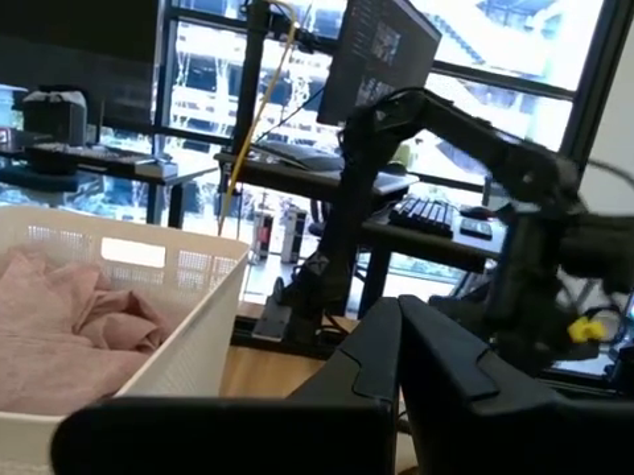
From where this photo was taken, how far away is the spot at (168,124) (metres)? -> 3.370 metres
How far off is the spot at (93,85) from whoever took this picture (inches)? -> 129.0 inches
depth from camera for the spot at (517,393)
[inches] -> 2.2 inches
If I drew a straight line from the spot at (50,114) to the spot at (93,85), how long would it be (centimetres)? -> 87.4 centimetres
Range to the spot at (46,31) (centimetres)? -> 320.1 centimetres
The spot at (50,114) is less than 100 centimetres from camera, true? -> No
